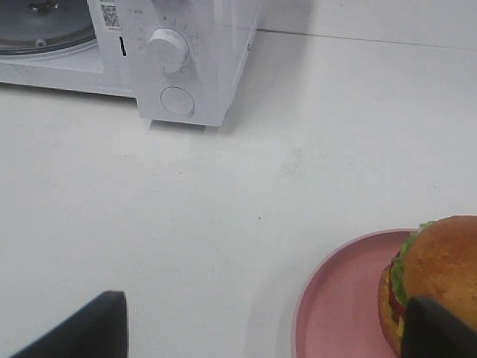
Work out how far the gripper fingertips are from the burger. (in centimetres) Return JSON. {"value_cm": 20.2}
